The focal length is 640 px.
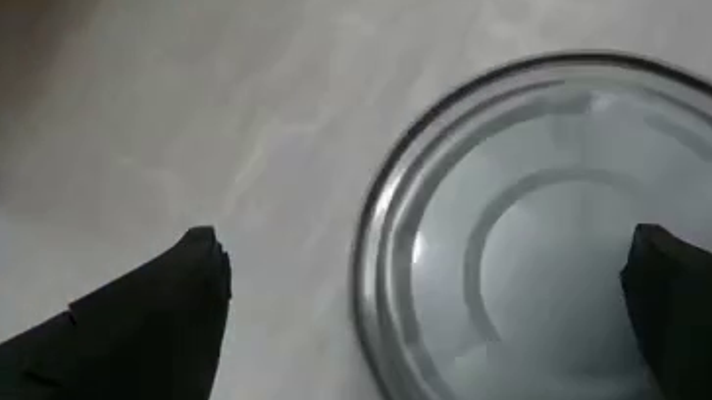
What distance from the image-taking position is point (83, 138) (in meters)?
0.20

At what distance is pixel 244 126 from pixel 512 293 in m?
0.09

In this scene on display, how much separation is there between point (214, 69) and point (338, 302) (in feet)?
0.26

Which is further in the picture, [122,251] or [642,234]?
[122,251]

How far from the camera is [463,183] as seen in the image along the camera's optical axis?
12.9cm

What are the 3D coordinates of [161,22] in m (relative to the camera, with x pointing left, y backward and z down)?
(0.060, -0.195, -0.055)

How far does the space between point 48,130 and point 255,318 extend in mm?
92

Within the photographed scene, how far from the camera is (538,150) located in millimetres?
127

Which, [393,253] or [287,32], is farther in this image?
[287,32]

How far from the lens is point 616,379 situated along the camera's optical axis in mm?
117

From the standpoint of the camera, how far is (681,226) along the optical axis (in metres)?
0.12

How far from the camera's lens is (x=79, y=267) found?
18.9 centimetres

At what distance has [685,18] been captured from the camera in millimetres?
154

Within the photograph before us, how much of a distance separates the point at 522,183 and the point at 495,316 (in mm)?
27

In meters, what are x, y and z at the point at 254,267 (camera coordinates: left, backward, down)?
(0.028, -0.175, 0.018)

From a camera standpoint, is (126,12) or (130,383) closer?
(130,383)

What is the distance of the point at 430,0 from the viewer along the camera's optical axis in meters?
0.17

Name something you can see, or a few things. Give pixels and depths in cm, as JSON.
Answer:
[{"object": "loose silver-topped tin", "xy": [595, 273], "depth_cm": 12.2}]
